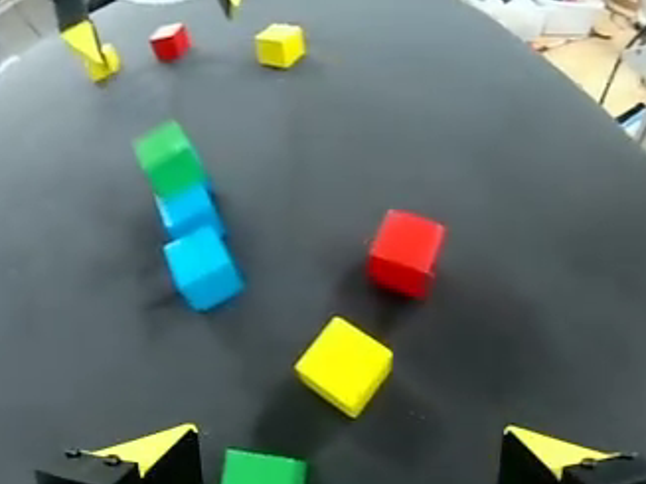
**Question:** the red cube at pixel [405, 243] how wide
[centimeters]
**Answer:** 3.4

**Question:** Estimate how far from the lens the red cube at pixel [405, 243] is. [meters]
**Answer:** 0.208

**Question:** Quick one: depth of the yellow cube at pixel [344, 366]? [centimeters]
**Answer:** 17.9

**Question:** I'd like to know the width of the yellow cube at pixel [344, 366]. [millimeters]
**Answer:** 35

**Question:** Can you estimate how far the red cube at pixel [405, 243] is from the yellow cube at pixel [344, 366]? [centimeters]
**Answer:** 7.0

